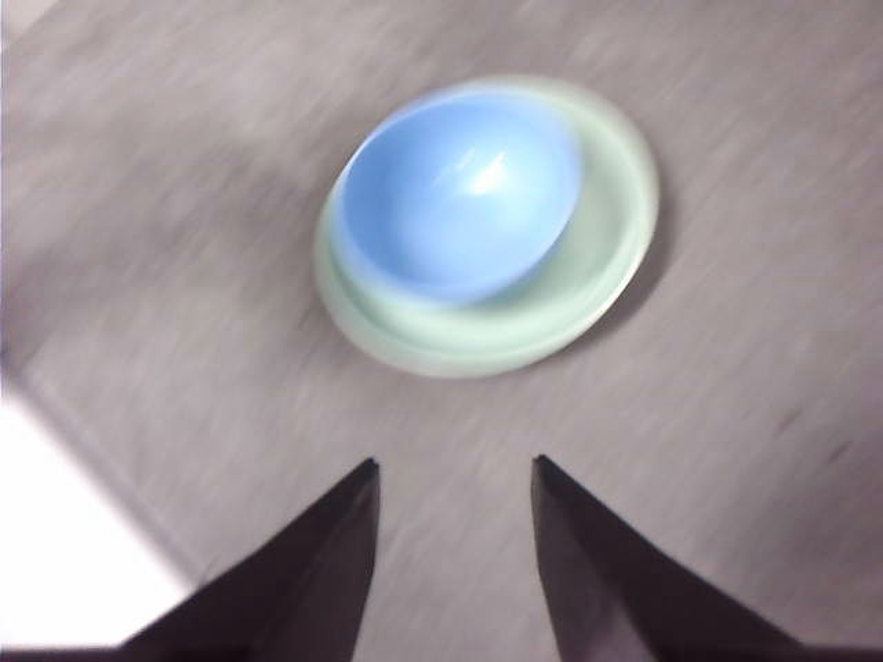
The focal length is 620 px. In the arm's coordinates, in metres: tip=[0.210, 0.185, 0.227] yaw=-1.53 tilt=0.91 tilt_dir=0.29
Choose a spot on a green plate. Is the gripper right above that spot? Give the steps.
Green plate: at (501, 334)
Going straight down, the gripper lands at: (580, 589)
Offset right in the image ~ -0.030 m
Offset up in the image ~ 0.133 m
Image right, in the arm's axes = (cos(yaw), sin(yaw)) = (cos(-1.53), sin(-1.53)) = (0.041, -0.999)
Image up, in the arm's axes = (-sin(yaw), cos(yaw)) = (0.999, 0.041)
Move = offset right * image right + offset up * image up = -0.030 * (0.041, -0.999) + 0.133 * (0.999, 0.041) = (0.132, 0.035) m
Goal = tip + move = (0.210, 0.185) + (0.132, 0.035) = (0.342, 0.220) m
Length of the move = sqrt(0.132**2 + 0.035**2) = 0.137 m
Lined up (within 0.02 m)? 0.137 >= 0.02, so no
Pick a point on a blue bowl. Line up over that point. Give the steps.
Blue bowl: at (458, 193)
Going straight down, the gripper lands at: (580, 589)
Offset right in the image ~ -0.053 m
Offset up in the image ~ 0.233 m
Image right, in the arm's axes = (cos(yaw), sin(yaw)) = (cos(-1.53), sin(-1.53)) = (0.041, -0.999)
Image up, in the arm's axes = (-sin(yaw), cos(yaw)) = (0.999, 0.041)
Move = offset right * image right + offset up * image up = -0.053 * (0.041, -0.999) + 0.233 * (0.999, 0.041) = (0.231, 0.062) m
Goal = tip + move = (0.210, 0.185) + (0.231, 0.062) = (0.441, 0.247) m
Length of the move = sqrt(0.231**2 + 0.062**2) = 0.239 m
Lined up to begin with (within 0.02 m)? 0.239 >= 0.02, so no
